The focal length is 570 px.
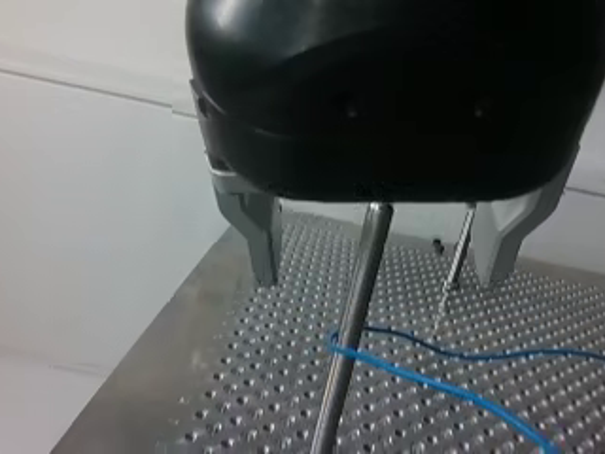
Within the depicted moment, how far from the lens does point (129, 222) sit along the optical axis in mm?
1281

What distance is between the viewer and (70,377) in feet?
4.591

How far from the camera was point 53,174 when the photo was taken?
1.262 m

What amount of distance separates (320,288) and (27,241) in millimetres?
1009

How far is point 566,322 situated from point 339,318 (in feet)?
0.814

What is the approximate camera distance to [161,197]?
1.252 m

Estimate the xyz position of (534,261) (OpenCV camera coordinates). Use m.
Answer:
(0.304, 0.046, 0.737)

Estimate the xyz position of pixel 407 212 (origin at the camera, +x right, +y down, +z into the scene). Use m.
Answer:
(0.216, -0.029, 1.175)

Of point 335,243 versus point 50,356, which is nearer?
point 335,243

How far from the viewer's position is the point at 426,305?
1.784ft

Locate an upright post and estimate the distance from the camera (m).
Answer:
(356, 313), 0.268 m

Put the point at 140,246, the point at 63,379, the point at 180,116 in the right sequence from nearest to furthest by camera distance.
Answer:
the point at 180,116
the point at 140,246
the point at 63,379

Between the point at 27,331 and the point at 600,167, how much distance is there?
1410 millimetres

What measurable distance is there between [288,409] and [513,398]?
0.175 meters

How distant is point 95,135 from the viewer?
1222 mm

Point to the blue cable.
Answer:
(458, 388)

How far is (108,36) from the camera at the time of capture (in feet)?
4.479

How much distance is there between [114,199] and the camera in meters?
1.266

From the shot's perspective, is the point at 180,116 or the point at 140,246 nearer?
the point at 180,116
